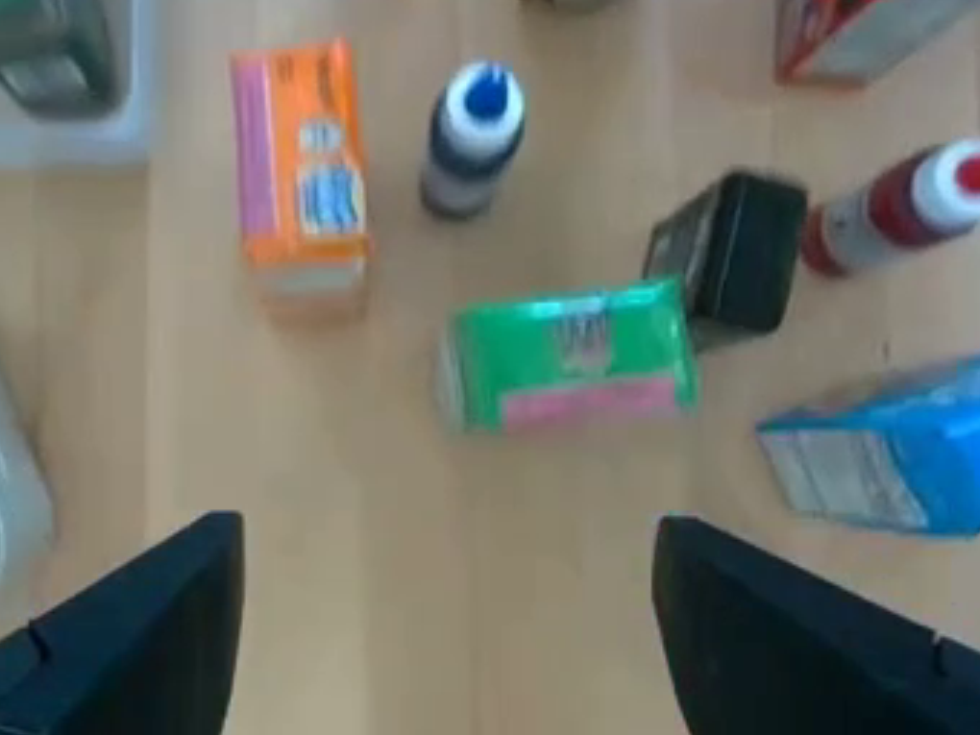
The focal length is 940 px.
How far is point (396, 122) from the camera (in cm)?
41.8
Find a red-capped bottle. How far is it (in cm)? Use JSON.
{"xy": [938, 194], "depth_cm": 32.1}
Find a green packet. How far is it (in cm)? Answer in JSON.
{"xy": [572, 355], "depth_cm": 28.4}
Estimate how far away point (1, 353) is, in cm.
40.9
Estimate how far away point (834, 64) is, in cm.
39.9
